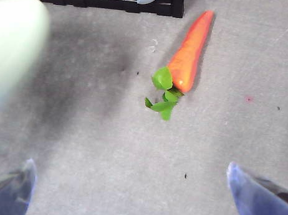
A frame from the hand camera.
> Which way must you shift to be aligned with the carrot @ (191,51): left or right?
Right
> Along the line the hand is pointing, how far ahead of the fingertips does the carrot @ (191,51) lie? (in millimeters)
About 274 mm
